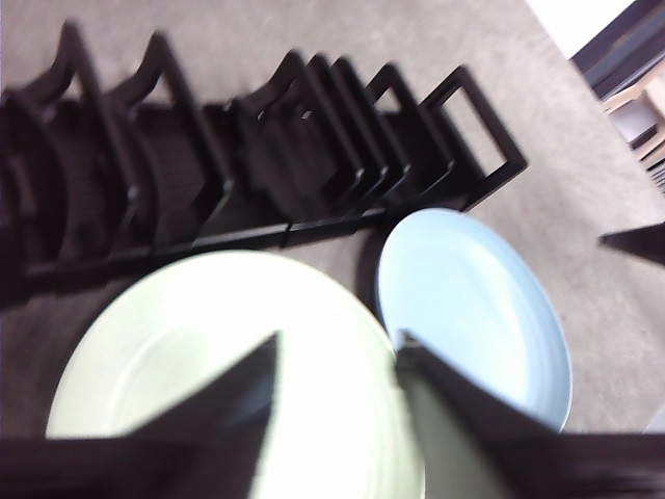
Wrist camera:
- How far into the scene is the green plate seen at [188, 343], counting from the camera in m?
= 0.262
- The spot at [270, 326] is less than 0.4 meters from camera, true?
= yes
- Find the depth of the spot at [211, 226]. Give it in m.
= 0.300
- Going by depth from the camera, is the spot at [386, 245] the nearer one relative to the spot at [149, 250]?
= no
